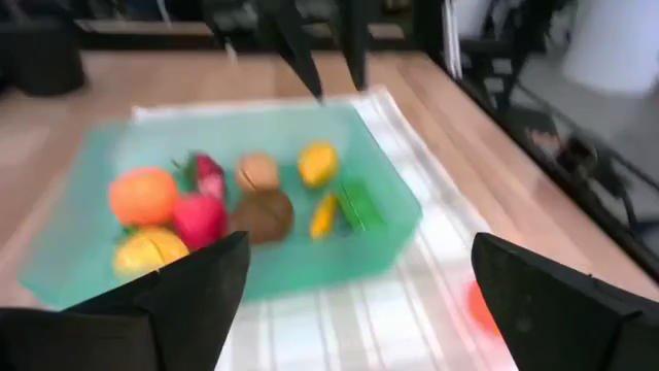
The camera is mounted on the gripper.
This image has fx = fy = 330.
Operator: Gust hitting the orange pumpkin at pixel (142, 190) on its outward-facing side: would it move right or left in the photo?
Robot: right
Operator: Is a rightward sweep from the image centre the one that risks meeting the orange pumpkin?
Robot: no
